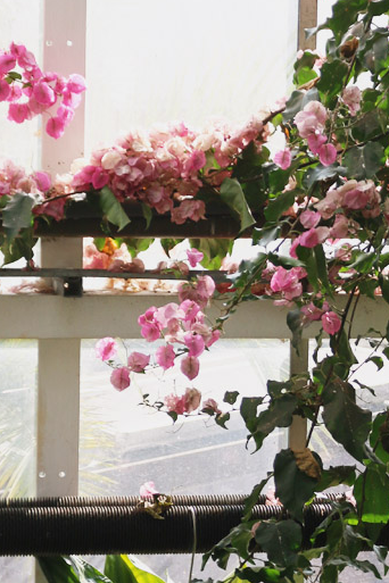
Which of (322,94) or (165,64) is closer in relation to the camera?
(322,94)

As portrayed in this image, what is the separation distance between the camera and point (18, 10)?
2.75 m

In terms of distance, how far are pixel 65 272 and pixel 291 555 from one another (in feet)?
3.49

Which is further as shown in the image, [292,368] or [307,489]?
[292,368]

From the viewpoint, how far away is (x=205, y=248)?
263 cm

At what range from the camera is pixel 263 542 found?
5.50ft

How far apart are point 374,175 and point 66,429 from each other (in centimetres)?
137

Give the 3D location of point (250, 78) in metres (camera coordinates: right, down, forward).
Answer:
(0.13, -0.51, 2.90)

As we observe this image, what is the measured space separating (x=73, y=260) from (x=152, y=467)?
54 cm

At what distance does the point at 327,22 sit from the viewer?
179 centimetres

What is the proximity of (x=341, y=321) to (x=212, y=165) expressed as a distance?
33.8 inches

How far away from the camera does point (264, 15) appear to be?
2.91 metres

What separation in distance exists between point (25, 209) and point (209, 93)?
76 centimetres

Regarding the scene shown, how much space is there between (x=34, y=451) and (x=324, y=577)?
1231mm

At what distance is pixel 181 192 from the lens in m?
2.47

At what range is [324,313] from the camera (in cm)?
174

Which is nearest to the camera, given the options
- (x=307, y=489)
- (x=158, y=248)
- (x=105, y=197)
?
(x=307, y=489)

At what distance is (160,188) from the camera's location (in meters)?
2.45

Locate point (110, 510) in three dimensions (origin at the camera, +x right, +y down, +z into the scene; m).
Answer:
(-0.18, 0.47, 2.58)

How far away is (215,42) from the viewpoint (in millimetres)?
2879

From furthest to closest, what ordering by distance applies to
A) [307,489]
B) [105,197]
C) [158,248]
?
[158,248] > [105,197] > [307,489]

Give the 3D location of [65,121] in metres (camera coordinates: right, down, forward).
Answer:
(-0.27, -0.36, 2.55)

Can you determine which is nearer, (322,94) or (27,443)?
(322,94)
